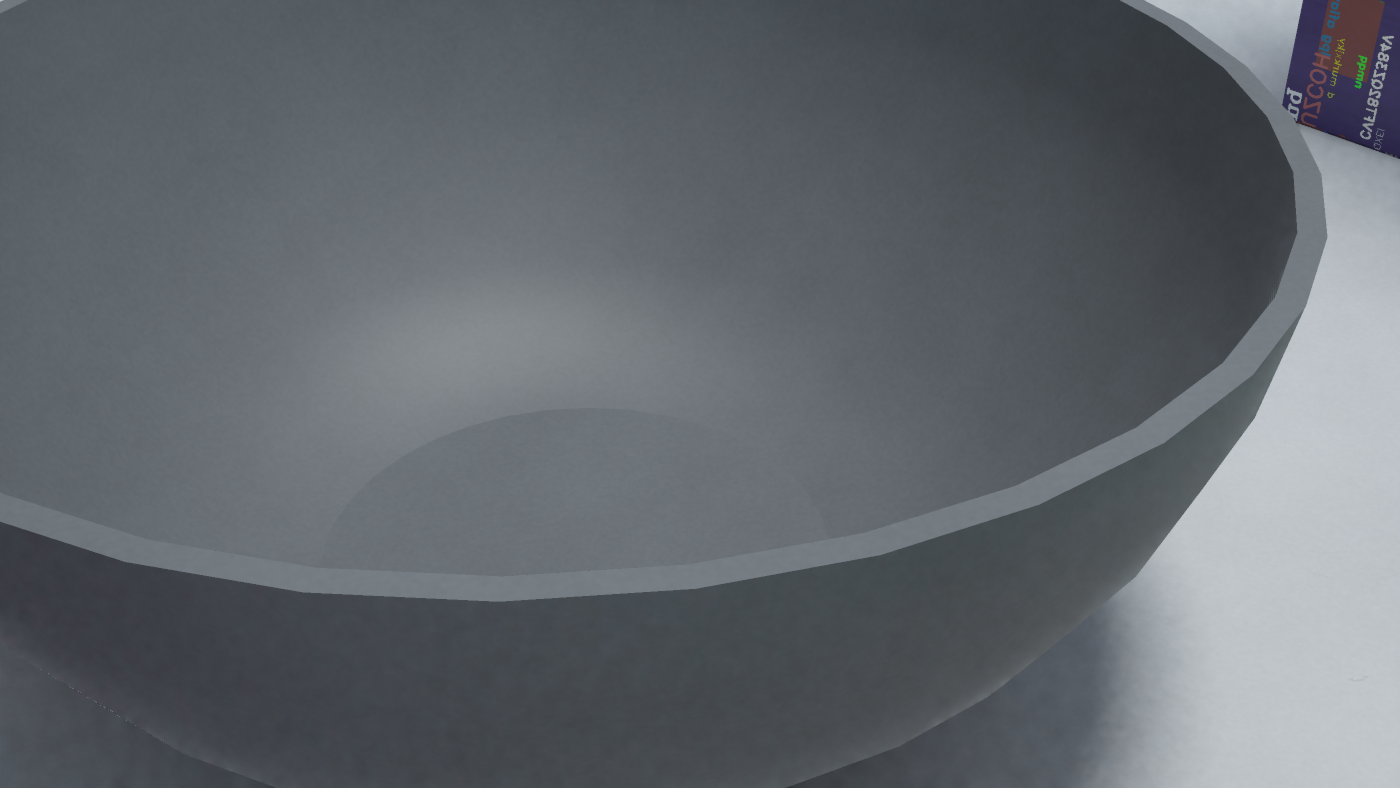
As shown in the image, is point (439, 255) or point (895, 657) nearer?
point (895, 657)

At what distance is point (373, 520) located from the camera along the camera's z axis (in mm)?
246

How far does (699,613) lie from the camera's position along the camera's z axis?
137 mm

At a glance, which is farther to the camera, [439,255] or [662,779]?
[439,255]

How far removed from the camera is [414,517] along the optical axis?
246 mm

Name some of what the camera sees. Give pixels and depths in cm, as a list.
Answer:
- bowl (611, 365): 27.5 cm

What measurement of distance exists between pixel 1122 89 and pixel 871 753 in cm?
10.8

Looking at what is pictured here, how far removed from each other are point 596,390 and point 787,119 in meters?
0.05

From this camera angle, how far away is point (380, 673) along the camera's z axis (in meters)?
0.14

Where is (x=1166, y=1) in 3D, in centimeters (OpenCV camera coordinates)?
(11.2, -9.4, 42.2)

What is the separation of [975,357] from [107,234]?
124 mm

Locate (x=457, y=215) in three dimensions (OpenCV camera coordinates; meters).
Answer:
(-0.039, -0.028, 0.280)

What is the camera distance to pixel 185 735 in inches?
6.30

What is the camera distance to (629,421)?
266mm

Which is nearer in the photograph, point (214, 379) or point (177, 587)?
point (177, 587)

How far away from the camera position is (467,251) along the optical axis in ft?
0.92

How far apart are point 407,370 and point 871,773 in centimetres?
10.1

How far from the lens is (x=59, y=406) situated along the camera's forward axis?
0.23 metres
